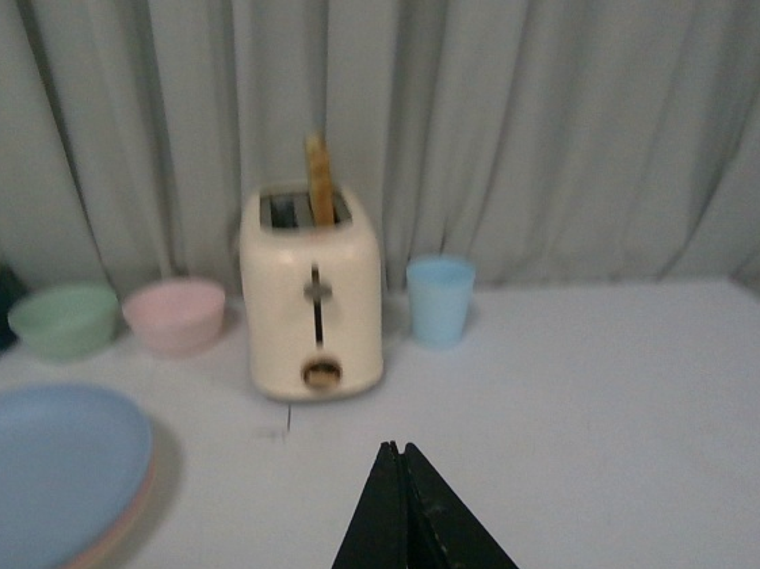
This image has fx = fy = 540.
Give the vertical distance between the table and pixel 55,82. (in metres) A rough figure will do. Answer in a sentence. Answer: Its height is 0.28 m.
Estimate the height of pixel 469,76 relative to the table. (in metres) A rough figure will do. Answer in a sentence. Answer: It's 0.28 m up.
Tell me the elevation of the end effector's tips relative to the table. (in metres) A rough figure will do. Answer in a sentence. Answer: I'd estimate 0.26 m.
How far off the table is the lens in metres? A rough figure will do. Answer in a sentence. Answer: It's 0.33 m up.
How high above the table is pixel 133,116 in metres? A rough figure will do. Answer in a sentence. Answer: Its height is 0.25 m.
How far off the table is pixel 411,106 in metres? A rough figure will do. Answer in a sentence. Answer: It's 0.24 m up.
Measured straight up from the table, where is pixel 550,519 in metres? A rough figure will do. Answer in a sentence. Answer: It's 0.00 m up.
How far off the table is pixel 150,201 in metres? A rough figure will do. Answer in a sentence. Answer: Its height is 0.15 m.
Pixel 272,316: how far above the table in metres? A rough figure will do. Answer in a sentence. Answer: It's 0.10 m up.
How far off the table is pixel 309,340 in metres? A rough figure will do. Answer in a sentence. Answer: Its height is 0.08 m.
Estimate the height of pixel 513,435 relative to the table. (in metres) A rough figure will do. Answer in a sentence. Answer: It's 0.00 m up.
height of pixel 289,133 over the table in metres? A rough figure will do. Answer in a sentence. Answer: It's 0.22 m up.
